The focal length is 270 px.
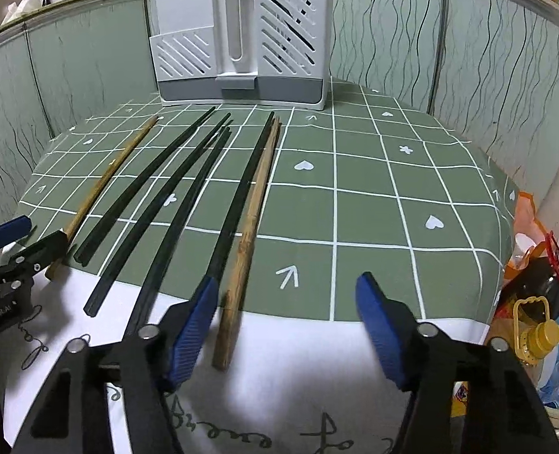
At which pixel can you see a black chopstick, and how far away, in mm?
[232, 215], 172 mm

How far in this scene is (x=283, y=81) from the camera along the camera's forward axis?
28.0 centimetres

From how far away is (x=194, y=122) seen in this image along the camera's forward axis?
279 mm

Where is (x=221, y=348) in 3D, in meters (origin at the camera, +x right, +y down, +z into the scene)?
(-0.027, 0.056, 0.112)

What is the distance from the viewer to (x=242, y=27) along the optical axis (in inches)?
9.58

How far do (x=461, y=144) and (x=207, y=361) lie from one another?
0.977ft

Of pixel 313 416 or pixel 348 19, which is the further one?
pixel 348 19

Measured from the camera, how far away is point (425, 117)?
296mm

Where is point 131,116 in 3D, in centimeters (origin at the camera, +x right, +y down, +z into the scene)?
(-22.2, -16.2, 32.8)

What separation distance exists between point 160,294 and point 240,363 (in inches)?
2.34

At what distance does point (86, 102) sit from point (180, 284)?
79.9 centimetres

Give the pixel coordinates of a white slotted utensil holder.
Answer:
(241, 42)

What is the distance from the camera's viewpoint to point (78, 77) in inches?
20.27

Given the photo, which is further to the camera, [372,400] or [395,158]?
[395,158]

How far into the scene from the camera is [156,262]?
146 millimetres

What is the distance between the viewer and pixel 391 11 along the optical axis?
39.6 cm

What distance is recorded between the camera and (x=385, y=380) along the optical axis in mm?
99

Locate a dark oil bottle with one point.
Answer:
(542, 277)

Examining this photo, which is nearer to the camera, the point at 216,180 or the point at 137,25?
the point at 216,180

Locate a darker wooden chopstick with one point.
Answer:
(249, 228)

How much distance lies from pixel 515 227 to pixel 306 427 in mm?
314
